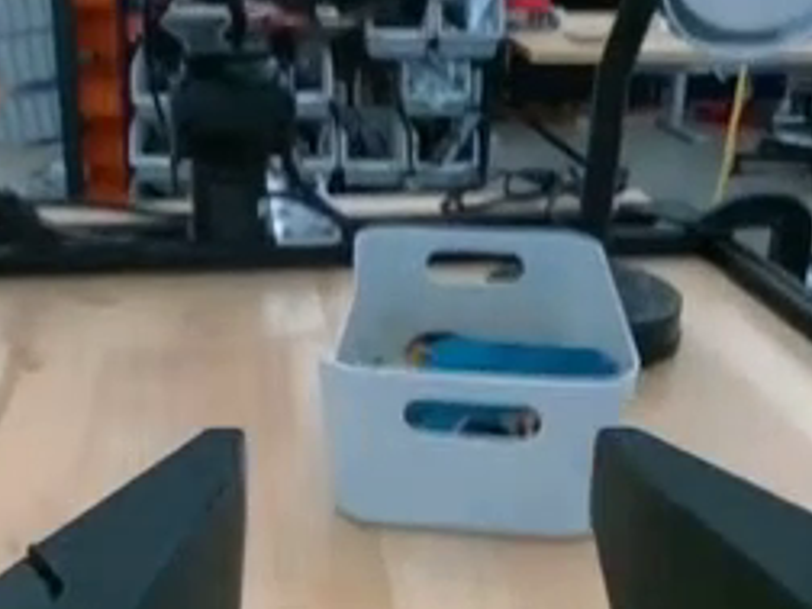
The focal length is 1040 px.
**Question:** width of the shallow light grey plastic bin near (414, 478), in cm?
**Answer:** approximately 12.7cm

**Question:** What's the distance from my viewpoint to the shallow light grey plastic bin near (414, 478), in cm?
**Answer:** approximately 45.3cm

